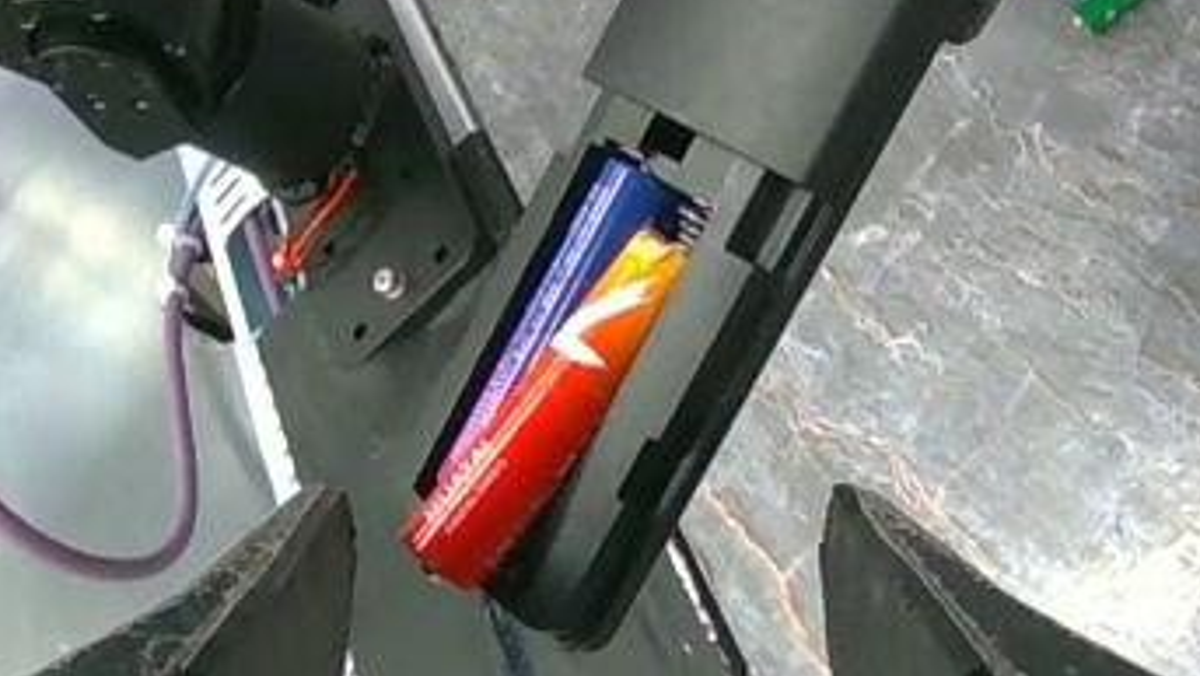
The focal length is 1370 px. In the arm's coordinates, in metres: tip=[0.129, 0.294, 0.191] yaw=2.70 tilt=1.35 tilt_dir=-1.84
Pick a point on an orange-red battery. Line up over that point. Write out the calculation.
Orange-red battery: at (519, 460)
Spot straight below the gripper: (582, 516)
Error right in the picture: about 0.002 m
Error up in the picture: about 0.002 m
Picture right, in the arm's axes = (cos(yaw), sin(yaw)) = (cos(2.70), sin(2.70)) = (-0.904, 0.427)
Picture up, in the arm's axes = (-sin(yaw), cos(yaw)) = (-0.427, -0.904)
Move = error right * picture right + error up * picture up = 0.002 * (-0.904, 0.427) + 0.002 * (-0.427, -0.904) = (-0.003, -0.001) m
Target = tip + move = (0.129, 0.294) + (-0.003, -0.001) = (0.126, 0.293) m
Length of the move = sqrt((-0.003)^2 + (-0.001)^2) = 0.003 m
Lined up to begin with (within 0.02 m)? 0.003 < 0.02, so yes
